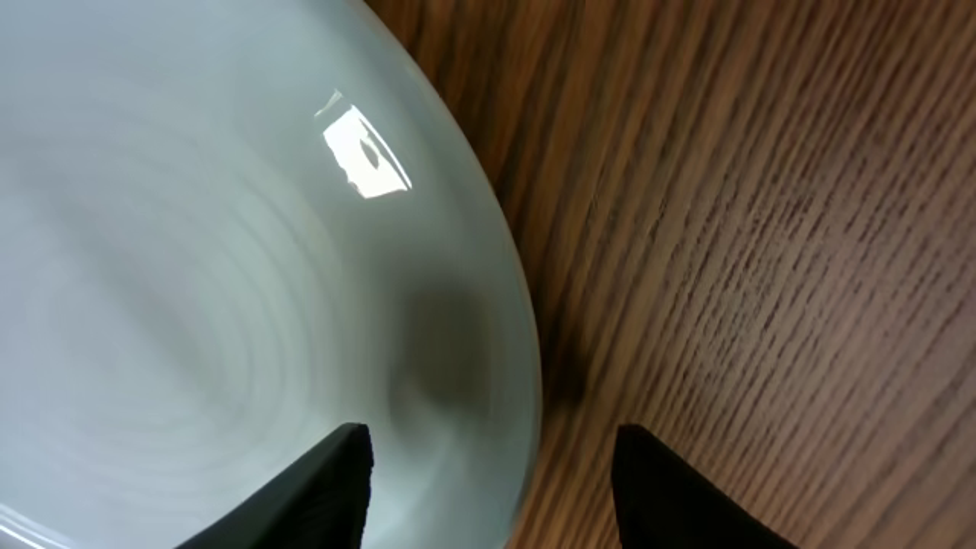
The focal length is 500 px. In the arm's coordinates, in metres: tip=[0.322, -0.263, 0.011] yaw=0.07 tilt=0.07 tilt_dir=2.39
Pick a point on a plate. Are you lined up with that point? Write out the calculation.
Plate: pixel (263, 288)
Spot straight below the gripper: (486, 413)
Error right in the picture ≈ -0.047 m
Error up in the picture ≈ 0.026 m
Picture right, in the arm's axes = (cos(yaw), sin(yaw)) = (cos(0.07), sin(0.07)) = (0.998, 0.070)
Picture up, in the arm's axes = (-sin(yaw), cos(yaw)) = (-0.070, 0.998)
Move = error right × picture right + error up × picture up = -0.047 × (0.998, 0.070) + 0.026 × (-0.070, 0.998) = (-0.049, 0.023) m
Target = tip + move = (0.322, -0.263) + (-0.049, 0.023) = (0.273, -0.240) m
Distance to move = √((-0.049)² + 0.023²) = 0.054 m
Lined up (within 0.02 m)? 0.054 ≥ 0.02, so no
